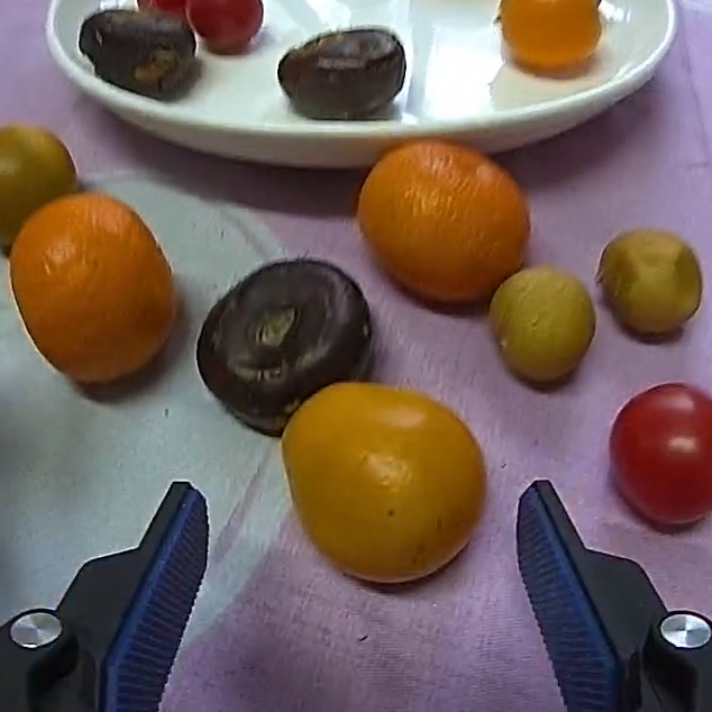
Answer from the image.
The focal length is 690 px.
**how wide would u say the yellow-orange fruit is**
The physical width of the yellow-orange fruit comes out to 0.037 m.

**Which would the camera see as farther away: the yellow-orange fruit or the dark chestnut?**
For the yellow-orange fruit versus the dark chestnut, the deeper object is the dark chestnut.

